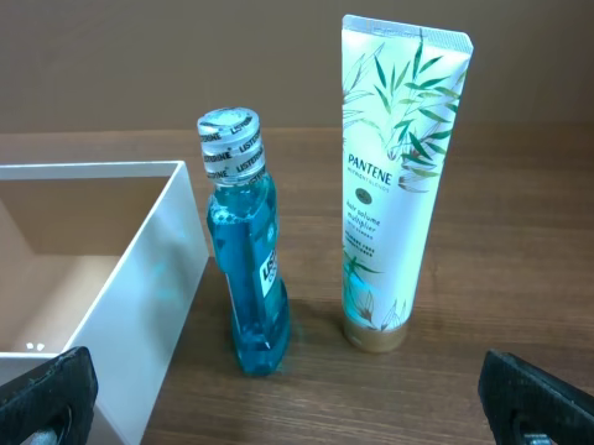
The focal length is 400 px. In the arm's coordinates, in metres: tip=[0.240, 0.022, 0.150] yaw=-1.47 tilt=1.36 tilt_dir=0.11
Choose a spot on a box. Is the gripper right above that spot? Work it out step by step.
Box: pixel (58, 251)
Spot straight below the gripper: below the image
Gap right in the image ≈ -0.247 m
Gap up in the image ≈ 0.244 m
Image right, in the arm's axes = (cos(yaw), sin(yaw)) = (cos(-1.47), sin(-1.47)) = (0.101, -0.995)
Image up, in the arm's axes = (-sin(yaw), cos(yaw)) = (0.995, 0.101)
Move = gap right · image right + gap up · image up = -0.247 · (0.101, -0.995) + 0.244 · (0.995, 0.101) = (0.218, 0.270) m
Goal = tip + move = (0.240, 0.022) + (0.218, 0.270) = (0.458, 0.292) m
Length of the move = √(0.218² + 0.270²) = 0.347 m
Lined up (within 0.02 m)? 0.347 ≥ 0.02, so no
